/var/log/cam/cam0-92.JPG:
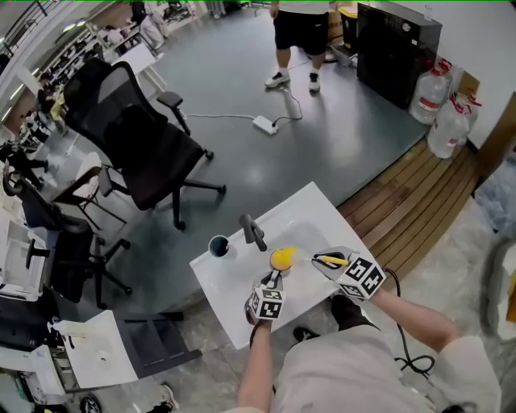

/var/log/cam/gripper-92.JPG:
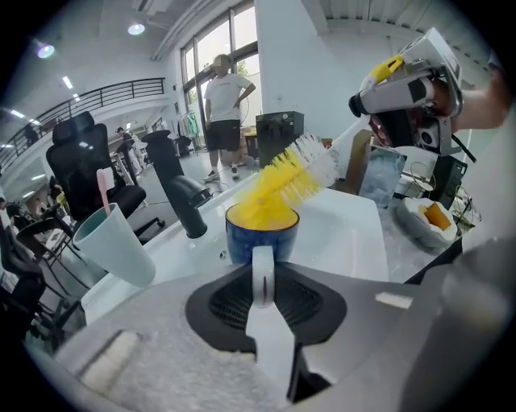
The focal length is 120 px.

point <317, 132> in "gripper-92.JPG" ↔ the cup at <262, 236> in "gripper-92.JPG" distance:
229cm
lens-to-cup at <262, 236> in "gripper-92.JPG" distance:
10cm
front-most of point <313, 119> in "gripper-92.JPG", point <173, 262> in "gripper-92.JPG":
point <173, 262> in "gripper-92.JPG"
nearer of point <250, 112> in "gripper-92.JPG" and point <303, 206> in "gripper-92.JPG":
point <303, 206> in "gripper-92.JPG"
